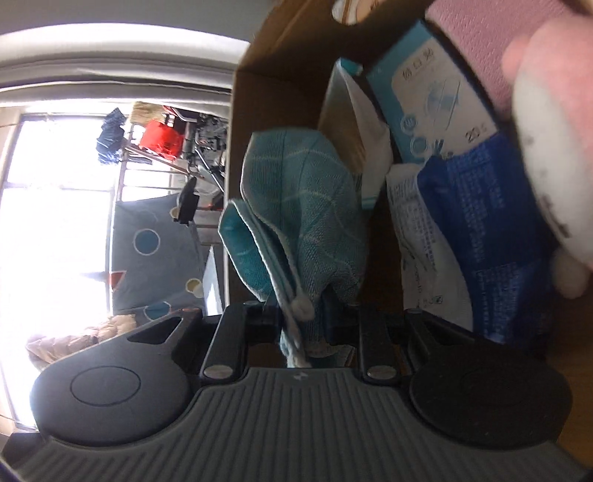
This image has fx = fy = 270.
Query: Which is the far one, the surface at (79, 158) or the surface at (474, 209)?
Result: surface at (79, 158)
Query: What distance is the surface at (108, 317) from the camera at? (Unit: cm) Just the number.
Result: 163.5
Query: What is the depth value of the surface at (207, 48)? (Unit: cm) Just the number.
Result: 114.7
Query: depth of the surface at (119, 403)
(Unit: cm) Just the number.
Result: 4.1
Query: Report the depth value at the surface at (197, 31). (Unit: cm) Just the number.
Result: 103.4
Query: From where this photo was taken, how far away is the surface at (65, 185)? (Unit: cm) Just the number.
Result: 185.9
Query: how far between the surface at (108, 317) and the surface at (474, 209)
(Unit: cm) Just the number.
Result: 226.8
